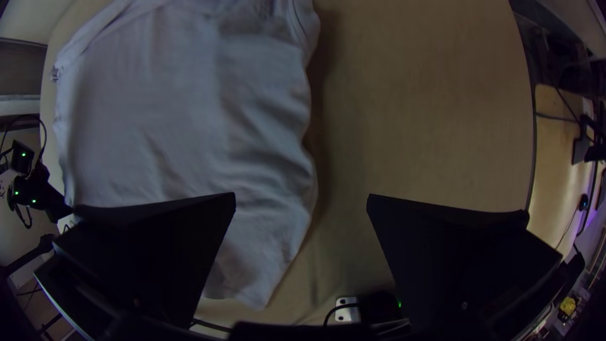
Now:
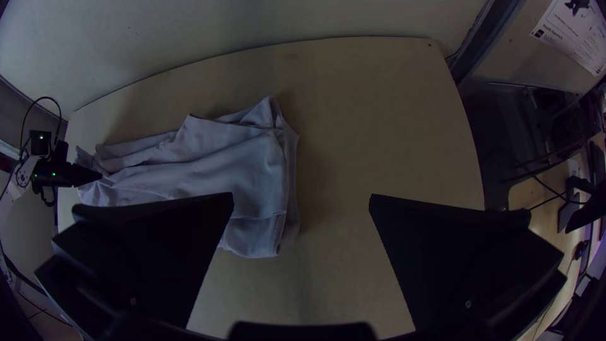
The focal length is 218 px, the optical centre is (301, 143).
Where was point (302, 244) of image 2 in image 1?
[325, 55]
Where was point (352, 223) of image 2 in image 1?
[391, 33]
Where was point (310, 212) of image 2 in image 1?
[335, 15]
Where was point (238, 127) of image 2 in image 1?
out of view
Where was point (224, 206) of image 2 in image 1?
on the gripper
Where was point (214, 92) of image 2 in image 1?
out of view
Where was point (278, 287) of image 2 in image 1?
[289, 125]
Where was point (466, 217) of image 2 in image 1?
on the gripper
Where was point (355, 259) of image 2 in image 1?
[399, 83]
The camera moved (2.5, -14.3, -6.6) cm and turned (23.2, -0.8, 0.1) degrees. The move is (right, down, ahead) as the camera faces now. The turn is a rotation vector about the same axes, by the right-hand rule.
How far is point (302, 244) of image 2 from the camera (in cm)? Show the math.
In image 1: (325, 55)
Lens distortion: too large to triangulate
Estimated depth ≈ 28.5 cm
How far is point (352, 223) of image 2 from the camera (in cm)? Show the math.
In image 1: (391, 33)
Lens distortion: too large to triangulate
Estimated depth ≈ 28.7 cm
